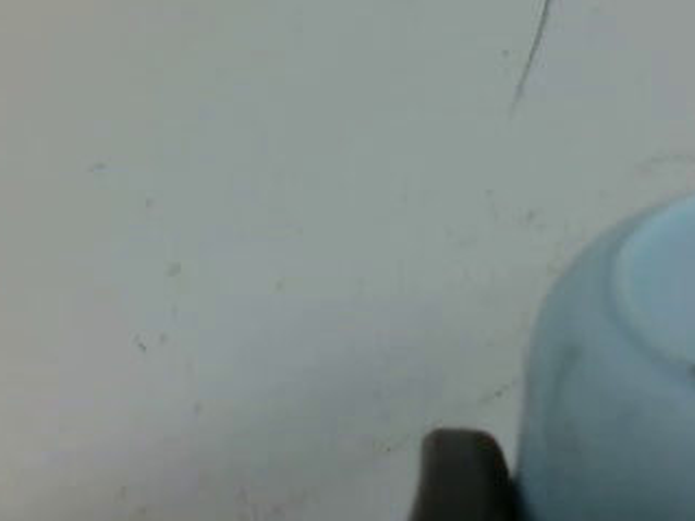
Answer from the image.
camera-to-surface at column 153, row 77 distance: 21.8 centimeters.
sensor-to-surface at column 55, row 280 distance: 22.9 centimeters.
the surface at column 495, row 452 distance from viewpoint: 11.1 centimeters.
